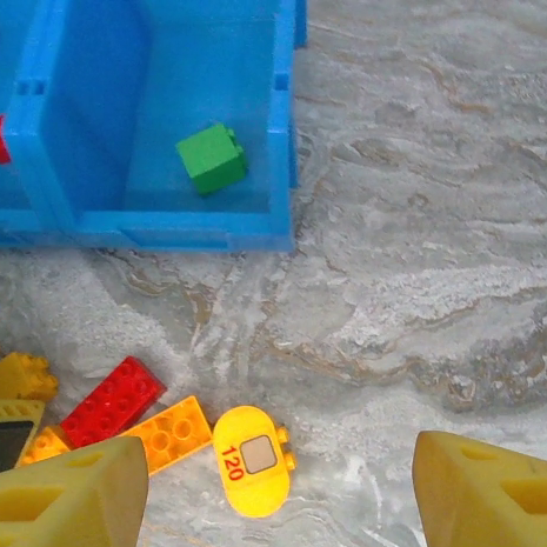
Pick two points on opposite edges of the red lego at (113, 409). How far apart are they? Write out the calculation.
Actual size ~ 3.4 cm
Opposite edges: (94, 390), (130, 426)
Size in pixels = sqrt((130 - 94)**2 + (426 - 390)**2) = 51 px
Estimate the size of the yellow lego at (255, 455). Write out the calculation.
Actual size ~ 6.2 cm
Opposite edges: (244, 406), (268, 514)
Size in pixels = sqrt((268 - 244)**2 + (514 - 406)**2) = 111 px
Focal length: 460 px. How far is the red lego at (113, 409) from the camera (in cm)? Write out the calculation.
Depth = focal length * actual size / size in pixels = 460 * 3.4 / 51 = 30.7 cm
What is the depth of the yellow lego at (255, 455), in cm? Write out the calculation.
Depth = focal length * actual size / size in pixels = 460 * 6.2 / 111 = 25.7 cm
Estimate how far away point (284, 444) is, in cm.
30.1
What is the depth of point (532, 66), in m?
0.363
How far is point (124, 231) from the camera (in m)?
0.302
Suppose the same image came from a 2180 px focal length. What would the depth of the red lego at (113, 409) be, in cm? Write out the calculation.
Depth = focal length * actual size / size in pixels = 2180 * 3.4 / 51 = 145.3 cm
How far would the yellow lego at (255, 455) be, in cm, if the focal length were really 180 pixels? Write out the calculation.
Depth = focal length * actual size / size in pixels = 180 * 6.2 / 111 = 10.1 cm
